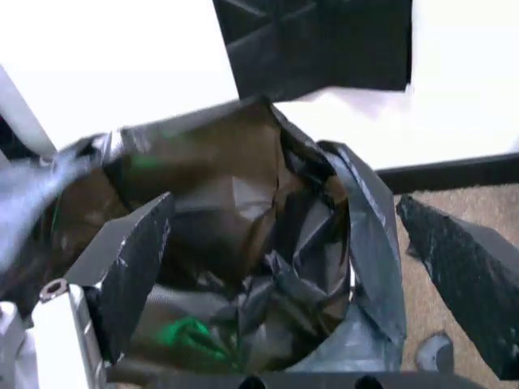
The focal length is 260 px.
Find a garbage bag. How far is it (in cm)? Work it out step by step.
Pixel: (293, 48)
Opposite edges: (227, 50), (410, 50)
Apparent span = 410 - 227 = 183 px
Actual span: about 29.2 cm
Distance from the camera = focal length * actual span / apparent span = 260 * 29.2 / 183 = 41.5 cm
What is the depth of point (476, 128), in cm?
47.9
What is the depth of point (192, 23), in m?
0.504
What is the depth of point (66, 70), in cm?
62.4
